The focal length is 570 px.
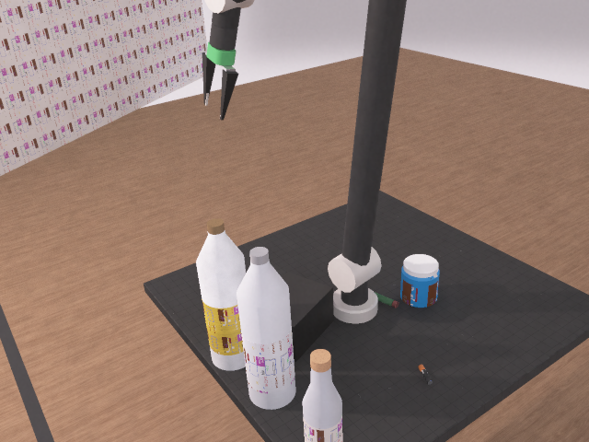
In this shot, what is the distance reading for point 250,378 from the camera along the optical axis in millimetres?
1009

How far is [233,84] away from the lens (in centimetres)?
128.1

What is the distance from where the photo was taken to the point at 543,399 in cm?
206.5

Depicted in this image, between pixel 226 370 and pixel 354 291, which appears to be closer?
pixel 226 370

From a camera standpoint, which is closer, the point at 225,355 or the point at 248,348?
the point at 248,348

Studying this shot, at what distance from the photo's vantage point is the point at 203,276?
1016 mm

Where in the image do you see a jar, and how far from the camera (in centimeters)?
[420,281], 121.3 centimeters

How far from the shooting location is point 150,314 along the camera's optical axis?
261.2 centimetres

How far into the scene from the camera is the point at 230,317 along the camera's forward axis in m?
1.052

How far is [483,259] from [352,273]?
1.434ft

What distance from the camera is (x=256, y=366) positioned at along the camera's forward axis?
0.979 m

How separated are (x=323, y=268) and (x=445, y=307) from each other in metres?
0.314

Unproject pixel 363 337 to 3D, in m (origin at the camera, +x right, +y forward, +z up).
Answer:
(0.145, 1.180, -0.243)

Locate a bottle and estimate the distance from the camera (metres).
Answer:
(221,296), 1.026 metres

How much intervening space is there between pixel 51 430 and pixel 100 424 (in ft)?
0.572

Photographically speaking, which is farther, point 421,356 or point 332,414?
point 421,356

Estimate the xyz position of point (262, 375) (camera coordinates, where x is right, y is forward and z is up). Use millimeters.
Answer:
(-55, 985, -268)

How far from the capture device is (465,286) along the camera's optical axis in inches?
51.70

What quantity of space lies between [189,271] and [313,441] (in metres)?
0.672
